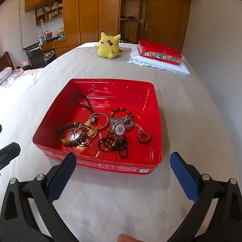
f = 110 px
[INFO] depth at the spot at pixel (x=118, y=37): 19.0 inches
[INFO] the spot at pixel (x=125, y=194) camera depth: 7.3 inches
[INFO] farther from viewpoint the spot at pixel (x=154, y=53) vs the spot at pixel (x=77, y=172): the spot at pixel (x=154, y=53)
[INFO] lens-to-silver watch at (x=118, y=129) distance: 9.5 inches
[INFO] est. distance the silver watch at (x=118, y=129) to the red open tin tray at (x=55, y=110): 6.6 inches
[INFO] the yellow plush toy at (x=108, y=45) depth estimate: 19.9 inches
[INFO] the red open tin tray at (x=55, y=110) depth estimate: 10.0 inches
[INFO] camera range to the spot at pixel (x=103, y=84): 12.7 inches
